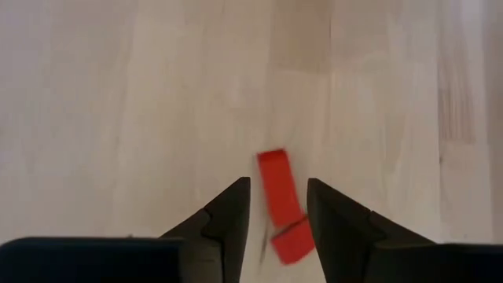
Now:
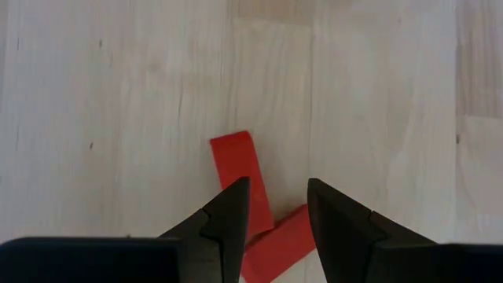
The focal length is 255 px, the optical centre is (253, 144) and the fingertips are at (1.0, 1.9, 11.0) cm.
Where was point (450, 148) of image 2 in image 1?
[434, 166]
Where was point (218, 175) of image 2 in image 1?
[263, 182]
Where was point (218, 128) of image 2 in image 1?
[263, 147]
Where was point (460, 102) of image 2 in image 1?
[442, 132]
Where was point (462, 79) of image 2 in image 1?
[443, 114]
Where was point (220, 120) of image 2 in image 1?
[264, 141]
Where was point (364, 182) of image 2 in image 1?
[368, 189]
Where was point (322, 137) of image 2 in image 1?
[337, 155]
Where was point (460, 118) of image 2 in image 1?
[443, 144]
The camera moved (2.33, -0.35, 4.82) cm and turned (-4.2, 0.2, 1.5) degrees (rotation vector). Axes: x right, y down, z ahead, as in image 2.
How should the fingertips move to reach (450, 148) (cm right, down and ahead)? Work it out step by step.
Match in image 1: (434, 166)
Lens distortion: small
Without the rotation = (434, 166) rotated by (4.2, -0.2, -1.5) degrees = (432, 143)
Shift in x = 432 - 450 = -18 px
Pixels from centre = 432 - 253 = 179 px
Depth = (focal length * move right - pixels from centre * move ahead) / shift = (255 * 2.33 - 179 * 4.82) / (-18) = (594.15 - 862.78) / (-18) = -268.63 / (-18) = 14.9 cm
Right of the camera: about 11.7 cm
Down from the camera: about 0.3 cm
Offset = (right, down, depth) - fingertips = (11.7, 0.3, 14.9) - (1.0, 1.9, 11.0) = (10.7, -1.6, 3.9) cm
Between the fingers? no
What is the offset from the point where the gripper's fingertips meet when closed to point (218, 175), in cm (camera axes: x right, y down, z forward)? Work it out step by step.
Match in image 1: (263, 182)
Lens distortion: small
Without the rotation = (263, 182) rotated by (4.2, -0.2, -1.5) degrees = (263, 163)
Shift in x = 263 - 218 = 45 px
Pixels from centre = 263 - 253 = 10 px
Depth = (focal length * move right - pixels from centre * move ahead) / shift = (255 * 2.33 - 10 * 4.82) / 45 = (594.15 - 48.2) / 45 = 545.95 / 45 = 12.1 cm
Right of the camera = (x - centre x) * depth / focal length = (218 - 253) * 12.1 / 255 = -1.7 cm
Down from the camera = (y - centre y) * depth / focal length = (175 - 144) * 12.1 / 255 = 1.5 cm
Offset = (right, down, depth) - fingertips = (-1.7, 1.5, 12.1) - (1.0, 1.9, 11.0) = (-2.7, -0.4, 1.1) cm
Between the fingers? maybe
